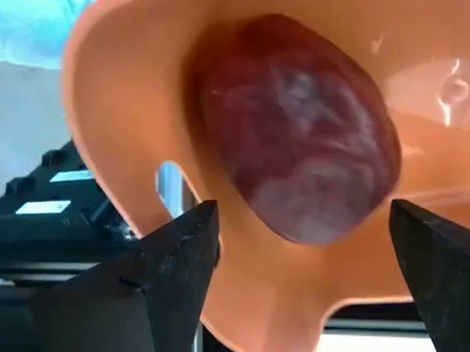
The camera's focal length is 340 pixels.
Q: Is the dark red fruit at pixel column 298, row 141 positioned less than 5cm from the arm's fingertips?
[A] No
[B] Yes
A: B
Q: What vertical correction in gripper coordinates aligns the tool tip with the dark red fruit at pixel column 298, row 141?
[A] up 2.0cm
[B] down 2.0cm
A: A
